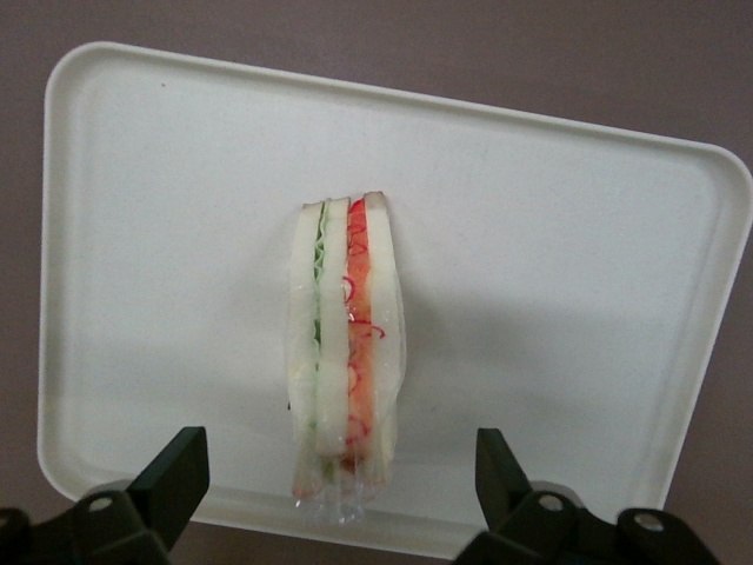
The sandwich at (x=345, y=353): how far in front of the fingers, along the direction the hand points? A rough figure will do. roughly 0.03 metres
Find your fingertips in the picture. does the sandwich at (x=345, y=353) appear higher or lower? higher
